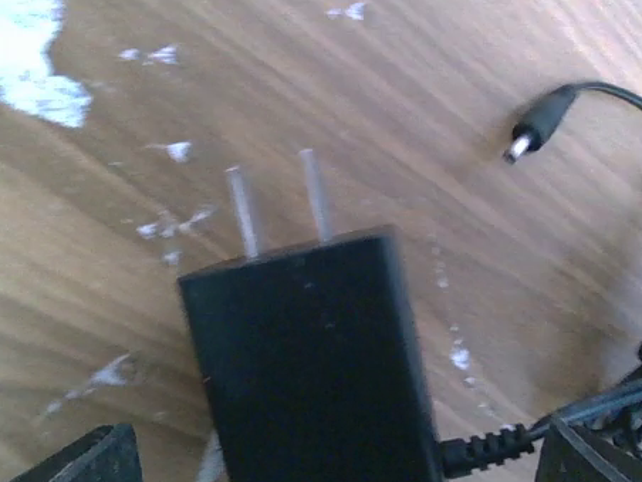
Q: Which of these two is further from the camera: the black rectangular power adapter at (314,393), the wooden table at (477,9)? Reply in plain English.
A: Between the black rectangular power adapter at (314,393) and the wooden table at (477,9), the greater distance from the camera belongs to the wooden table.
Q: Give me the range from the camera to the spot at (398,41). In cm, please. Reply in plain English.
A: From the lens, the spot at (398,41) is about 12.7 cm away.
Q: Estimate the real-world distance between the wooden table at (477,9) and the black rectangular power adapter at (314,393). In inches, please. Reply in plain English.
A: distance from the wooden table at (477,9) to the black rectangular power adapter at (314,393) is roughly 4.0 in
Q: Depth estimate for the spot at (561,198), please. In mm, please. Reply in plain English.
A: The estimated depth of the spot at (561,198) from the camera is 145 mm.
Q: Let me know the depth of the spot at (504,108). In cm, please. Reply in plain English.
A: The z-distance from the camera to the spot at (504,108) is 13.9 cm.
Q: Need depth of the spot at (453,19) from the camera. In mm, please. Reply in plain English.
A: Along the camera's viewing axis, the spot at (453,19) is 134 mm out.
